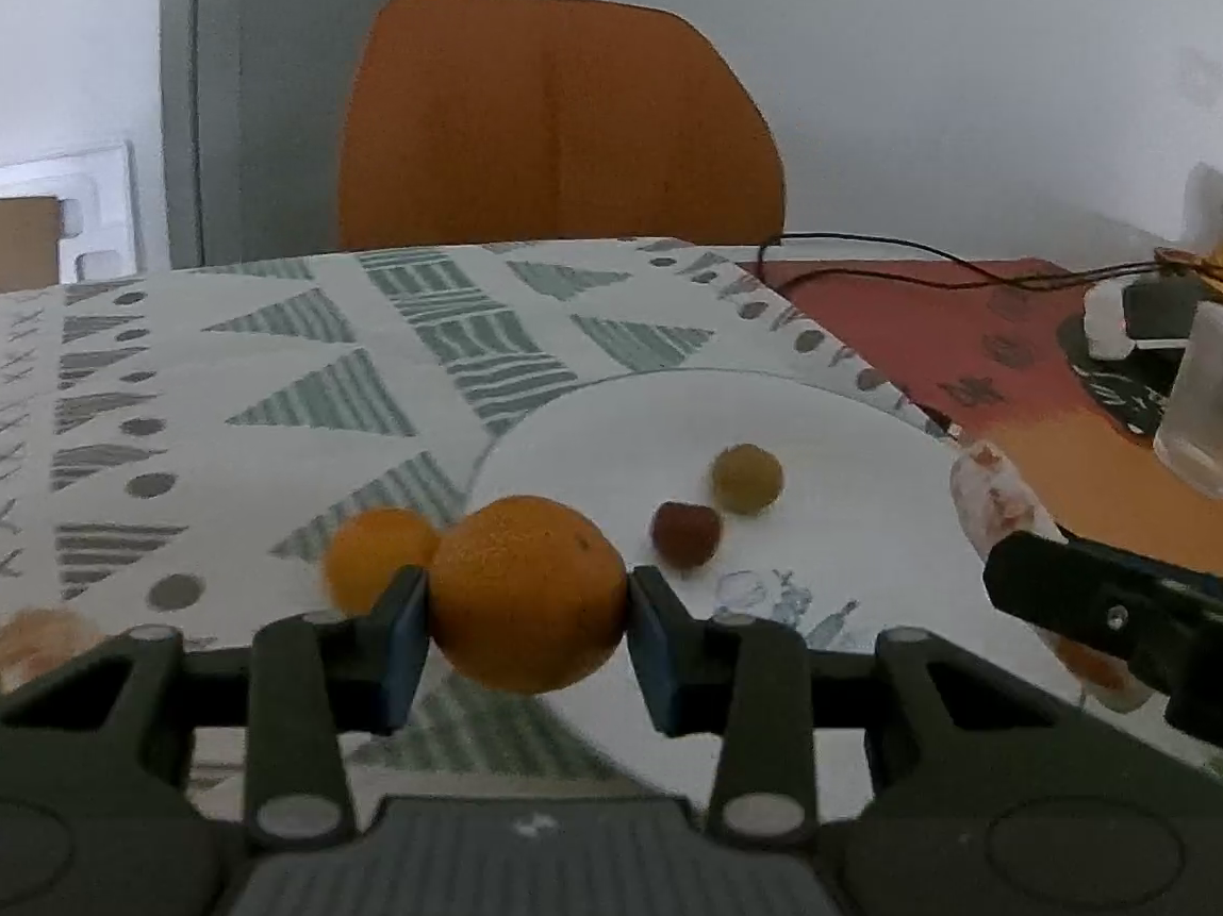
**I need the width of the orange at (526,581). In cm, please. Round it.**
3 cm wide.

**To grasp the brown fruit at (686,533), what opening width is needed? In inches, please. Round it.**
Around 1 in across.

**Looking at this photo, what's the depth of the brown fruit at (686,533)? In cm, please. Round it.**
It's roughly 26 cm from the lens.

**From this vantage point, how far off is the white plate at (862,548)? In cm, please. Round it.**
28 cm.

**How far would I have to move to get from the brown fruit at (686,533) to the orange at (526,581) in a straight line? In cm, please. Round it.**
Best guess: 14 cm.

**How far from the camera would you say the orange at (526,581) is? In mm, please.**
I'd say 130 mm.

